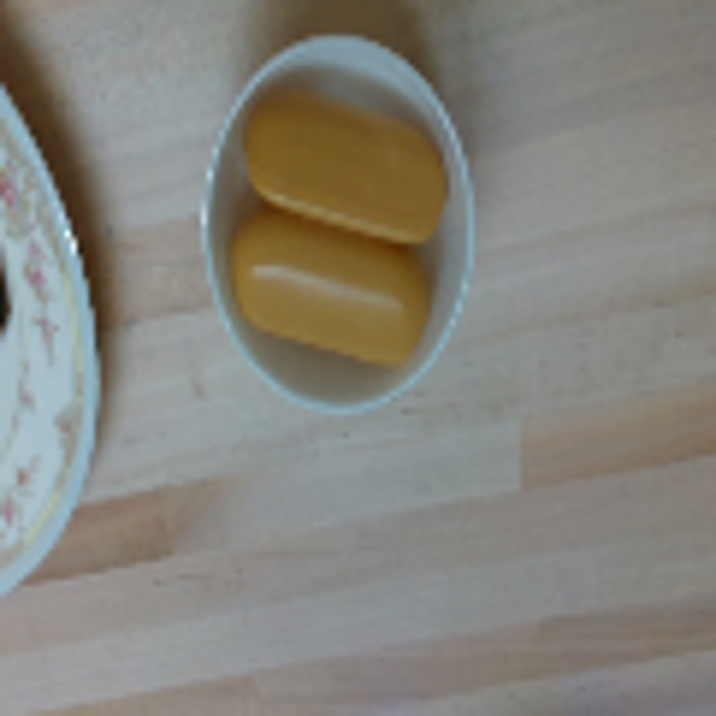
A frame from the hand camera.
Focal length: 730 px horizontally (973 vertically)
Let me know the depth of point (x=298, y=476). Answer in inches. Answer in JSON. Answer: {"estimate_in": 15.1}
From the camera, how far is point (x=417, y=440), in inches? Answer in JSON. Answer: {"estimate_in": 14.7}
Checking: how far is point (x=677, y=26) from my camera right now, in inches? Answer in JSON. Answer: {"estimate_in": 11.8}
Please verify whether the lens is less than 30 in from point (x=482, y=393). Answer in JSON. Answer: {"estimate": true}
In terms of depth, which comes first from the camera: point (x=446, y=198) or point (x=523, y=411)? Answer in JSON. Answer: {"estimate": "point (x=446, y=198)"}
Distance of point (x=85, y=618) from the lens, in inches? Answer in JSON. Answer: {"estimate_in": 16.5}
